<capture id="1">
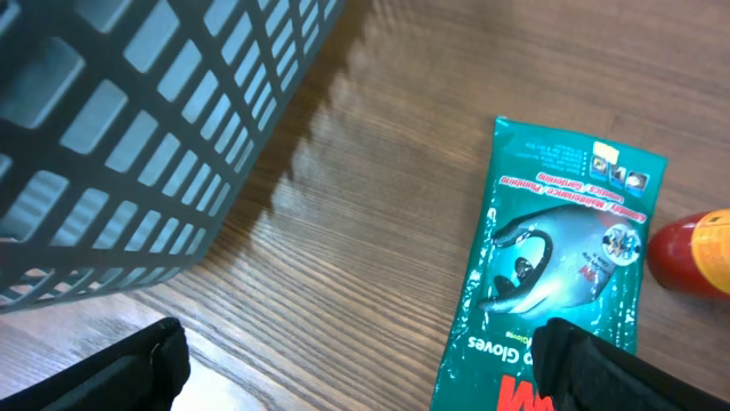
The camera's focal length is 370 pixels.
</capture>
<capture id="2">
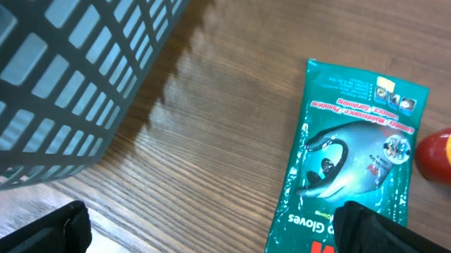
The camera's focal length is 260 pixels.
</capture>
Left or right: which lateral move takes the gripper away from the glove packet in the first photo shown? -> left
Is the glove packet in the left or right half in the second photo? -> right
